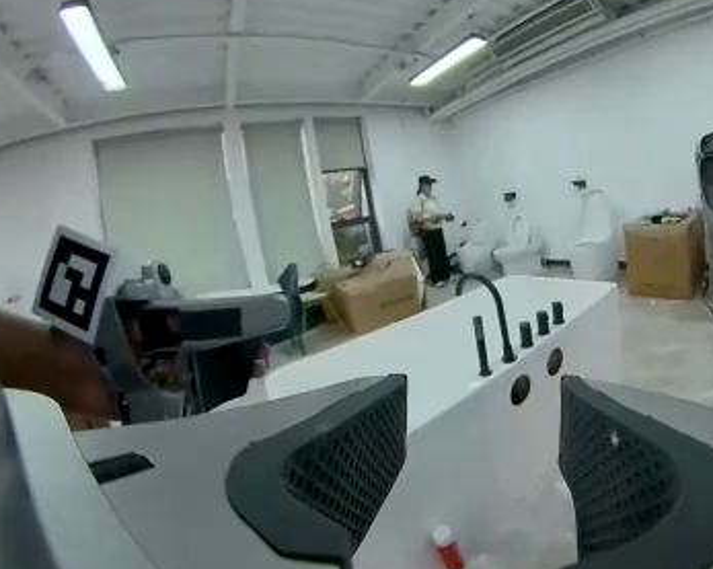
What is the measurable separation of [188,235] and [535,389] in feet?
13.29

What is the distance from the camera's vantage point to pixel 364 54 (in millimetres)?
3019

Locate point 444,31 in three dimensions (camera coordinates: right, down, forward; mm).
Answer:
(651, -2338, 2227)

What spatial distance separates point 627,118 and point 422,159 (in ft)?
10.19

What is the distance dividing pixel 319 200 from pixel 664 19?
4.52 metres

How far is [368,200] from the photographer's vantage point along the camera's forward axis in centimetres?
469.2

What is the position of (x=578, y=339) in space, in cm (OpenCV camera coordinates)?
(85.7, 26.2, 103.3)

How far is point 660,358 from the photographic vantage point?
1.23 meters

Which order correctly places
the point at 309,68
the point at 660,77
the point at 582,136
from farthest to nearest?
1. the point at 309,68
2. the point at 582,136
3. the point at 660,77

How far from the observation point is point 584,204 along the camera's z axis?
8.902 feet

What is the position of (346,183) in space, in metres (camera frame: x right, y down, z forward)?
(-0.199, -1.462, 4.546)

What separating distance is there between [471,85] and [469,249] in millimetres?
2396

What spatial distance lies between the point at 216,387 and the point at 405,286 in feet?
10.05

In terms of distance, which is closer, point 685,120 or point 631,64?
point 685,120

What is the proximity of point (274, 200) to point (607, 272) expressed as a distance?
4.15m

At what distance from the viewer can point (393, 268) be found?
3.20m

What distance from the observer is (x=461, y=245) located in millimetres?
4609

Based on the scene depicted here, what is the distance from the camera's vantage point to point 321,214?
4317 millimetres

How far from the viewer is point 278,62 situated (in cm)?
302.0

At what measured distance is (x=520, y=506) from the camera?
0.98 meters

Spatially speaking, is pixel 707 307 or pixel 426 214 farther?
pixel 426 214

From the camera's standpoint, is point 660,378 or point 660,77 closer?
point 660,378

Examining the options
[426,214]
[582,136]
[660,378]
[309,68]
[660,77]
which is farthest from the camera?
[426,214]
